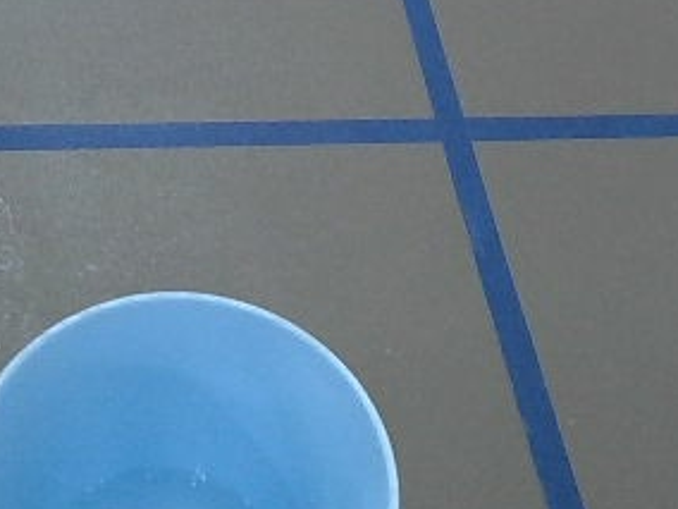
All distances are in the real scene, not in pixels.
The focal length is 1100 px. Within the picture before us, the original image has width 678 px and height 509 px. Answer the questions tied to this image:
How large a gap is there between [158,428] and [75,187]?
108 mm

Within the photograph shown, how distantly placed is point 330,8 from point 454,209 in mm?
91

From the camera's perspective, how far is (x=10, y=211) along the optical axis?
31.4 centimetres

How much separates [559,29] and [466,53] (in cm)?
3.9

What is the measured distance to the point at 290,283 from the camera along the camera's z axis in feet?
1.048

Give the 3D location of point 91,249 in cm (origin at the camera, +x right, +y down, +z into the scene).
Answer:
(-7.1, -0.1, 31.2)

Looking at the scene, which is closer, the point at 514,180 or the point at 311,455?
the point at 311,455

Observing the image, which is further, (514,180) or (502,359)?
(514,180)

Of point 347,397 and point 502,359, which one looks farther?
point 502,359

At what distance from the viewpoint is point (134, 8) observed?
37.0 centimetres

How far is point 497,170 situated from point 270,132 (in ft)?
0.241

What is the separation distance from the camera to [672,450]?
1.028 feet

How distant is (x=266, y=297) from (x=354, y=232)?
1.45 inches

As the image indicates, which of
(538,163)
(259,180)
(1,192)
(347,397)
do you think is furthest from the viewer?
(538,163)

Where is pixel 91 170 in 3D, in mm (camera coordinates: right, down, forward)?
(-75, -25, 328)

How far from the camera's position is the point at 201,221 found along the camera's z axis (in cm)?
32.6

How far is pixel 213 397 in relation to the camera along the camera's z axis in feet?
0.760

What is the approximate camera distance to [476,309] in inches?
12.88

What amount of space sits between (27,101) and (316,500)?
174mm

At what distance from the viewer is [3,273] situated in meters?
0.302

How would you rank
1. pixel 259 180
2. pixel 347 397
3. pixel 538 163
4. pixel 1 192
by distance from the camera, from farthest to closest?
pixel 538 163 > pixel 259 180 > pixel 1 192 > pixel 347 397

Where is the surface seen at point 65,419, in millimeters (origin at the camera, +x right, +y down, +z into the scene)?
(-56, 34, 221)

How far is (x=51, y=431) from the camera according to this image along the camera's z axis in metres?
0.219
